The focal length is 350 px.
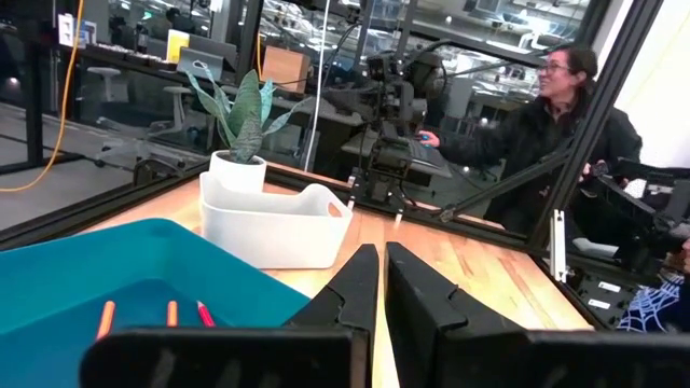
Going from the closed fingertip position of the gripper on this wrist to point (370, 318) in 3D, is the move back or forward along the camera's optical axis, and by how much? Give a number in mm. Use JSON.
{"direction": "back", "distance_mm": 49}

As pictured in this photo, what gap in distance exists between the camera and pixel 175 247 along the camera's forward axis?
372 mm

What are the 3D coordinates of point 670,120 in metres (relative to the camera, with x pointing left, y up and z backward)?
(-1.304, 0.311, -1.399)

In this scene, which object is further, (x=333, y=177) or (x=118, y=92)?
(x=118, y=92)

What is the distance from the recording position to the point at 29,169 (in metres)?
2.613

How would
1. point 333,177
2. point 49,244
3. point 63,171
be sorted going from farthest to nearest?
point 63,171
point 333,177
point 49,244

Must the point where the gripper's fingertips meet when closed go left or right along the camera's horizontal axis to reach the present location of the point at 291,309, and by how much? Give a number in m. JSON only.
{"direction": "left", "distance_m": 0.061}

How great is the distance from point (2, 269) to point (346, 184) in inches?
27.32

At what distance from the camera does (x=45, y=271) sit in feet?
0.939

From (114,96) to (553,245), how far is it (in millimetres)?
3644

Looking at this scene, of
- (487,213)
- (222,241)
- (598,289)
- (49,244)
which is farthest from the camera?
(487,213)

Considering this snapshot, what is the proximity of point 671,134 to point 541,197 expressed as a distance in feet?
3.540

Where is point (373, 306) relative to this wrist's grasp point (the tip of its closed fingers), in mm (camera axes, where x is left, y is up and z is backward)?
(5, -2, 44)

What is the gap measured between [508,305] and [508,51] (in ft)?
10.508

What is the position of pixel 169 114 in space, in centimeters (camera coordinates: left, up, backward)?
(158.0, 72.9, -307.5)

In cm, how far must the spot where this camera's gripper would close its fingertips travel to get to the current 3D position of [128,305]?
31.9

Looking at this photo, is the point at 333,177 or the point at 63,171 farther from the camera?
the point at 63,171

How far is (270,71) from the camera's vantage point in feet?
4.522

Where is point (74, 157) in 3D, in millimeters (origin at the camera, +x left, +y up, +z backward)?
(2363, 338, -2987)

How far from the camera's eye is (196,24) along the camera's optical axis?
278.0 cm

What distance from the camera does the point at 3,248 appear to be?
1.129 feet

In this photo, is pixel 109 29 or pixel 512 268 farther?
pixel 109 29

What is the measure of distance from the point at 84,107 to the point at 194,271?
3.758 metres

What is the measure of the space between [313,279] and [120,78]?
347.4 centimetres

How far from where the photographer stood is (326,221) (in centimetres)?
45.6

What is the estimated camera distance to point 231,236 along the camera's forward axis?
41.4 centimetres

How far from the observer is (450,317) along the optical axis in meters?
0.061
